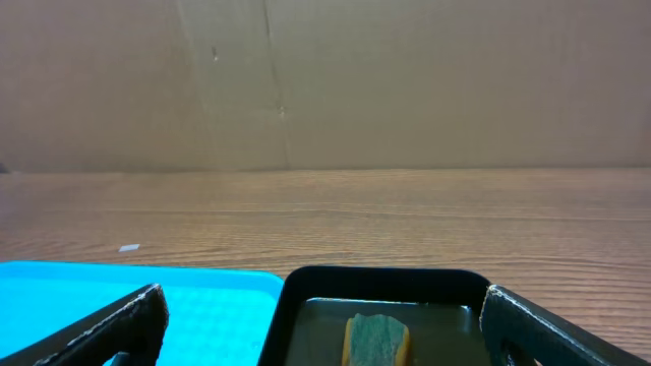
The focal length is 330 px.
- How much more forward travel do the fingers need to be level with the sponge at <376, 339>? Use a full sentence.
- The sponge at <376, 339> lies ahead of the gripper tips, along the gripper axis, by 113 millimetres.
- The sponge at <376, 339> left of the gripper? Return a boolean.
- False
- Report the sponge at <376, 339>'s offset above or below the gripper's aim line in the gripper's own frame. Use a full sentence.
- The up/down offset of the sponge at <376, 339> from the tool axis, in the end effector's frame, is 150 millimetres down.
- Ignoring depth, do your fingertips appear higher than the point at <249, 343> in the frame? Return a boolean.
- True.
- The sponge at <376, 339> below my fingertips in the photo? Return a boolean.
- True.
